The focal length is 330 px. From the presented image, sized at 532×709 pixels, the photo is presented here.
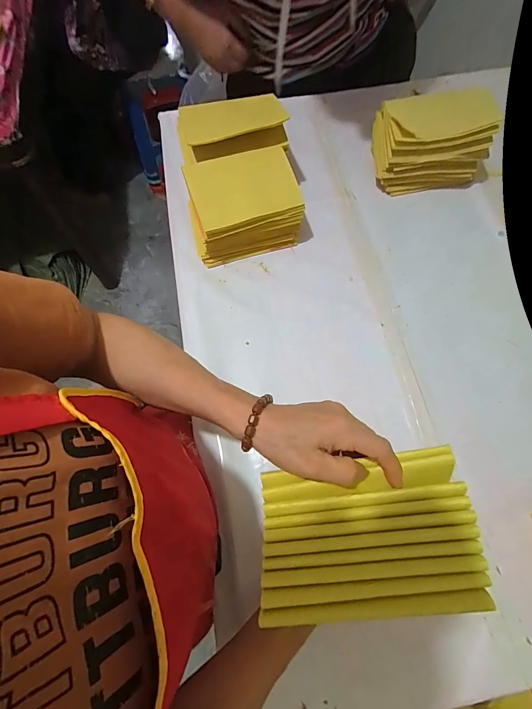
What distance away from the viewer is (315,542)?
0.260 metres

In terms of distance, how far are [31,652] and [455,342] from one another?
560 millimetres

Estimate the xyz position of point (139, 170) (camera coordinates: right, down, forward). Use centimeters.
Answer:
(-67.4, -97.6, 177.2)

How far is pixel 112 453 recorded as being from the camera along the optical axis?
0.210 metres

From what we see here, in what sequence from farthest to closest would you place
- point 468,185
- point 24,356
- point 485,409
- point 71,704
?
point 468,185 > point 485,409 > point 24,356 > point 71,704

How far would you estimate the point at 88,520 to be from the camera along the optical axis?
184mm

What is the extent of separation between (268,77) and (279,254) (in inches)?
17.94

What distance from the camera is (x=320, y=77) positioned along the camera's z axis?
73.7 centimetres

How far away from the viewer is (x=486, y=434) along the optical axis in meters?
0.458

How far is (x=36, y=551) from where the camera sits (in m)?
0.158

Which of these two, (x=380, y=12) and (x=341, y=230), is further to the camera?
(x=380, y=12)

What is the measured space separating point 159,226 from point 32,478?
1742 millimetres

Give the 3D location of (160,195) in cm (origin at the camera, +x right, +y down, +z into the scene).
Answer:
(-60.1, -90.4, 189.2)

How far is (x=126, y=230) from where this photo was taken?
172.5 cm

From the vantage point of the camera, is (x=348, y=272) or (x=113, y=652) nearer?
(x=113, y=652)

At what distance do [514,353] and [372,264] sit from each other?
25.3 centimetres

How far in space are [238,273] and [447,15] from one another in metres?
1.635

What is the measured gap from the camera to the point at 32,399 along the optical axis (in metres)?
0.192

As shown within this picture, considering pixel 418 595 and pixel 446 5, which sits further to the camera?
pixel 446 5

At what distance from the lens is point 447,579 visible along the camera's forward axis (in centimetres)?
23.7

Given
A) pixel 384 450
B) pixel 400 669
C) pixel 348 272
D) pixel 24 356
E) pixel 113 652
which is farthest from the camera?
pixel 348 272

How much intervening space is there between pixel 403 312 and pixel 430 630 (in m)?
0.407

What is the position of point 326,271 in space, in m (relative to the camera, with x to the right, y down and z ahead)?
(0.100, -0.136, 0.546)
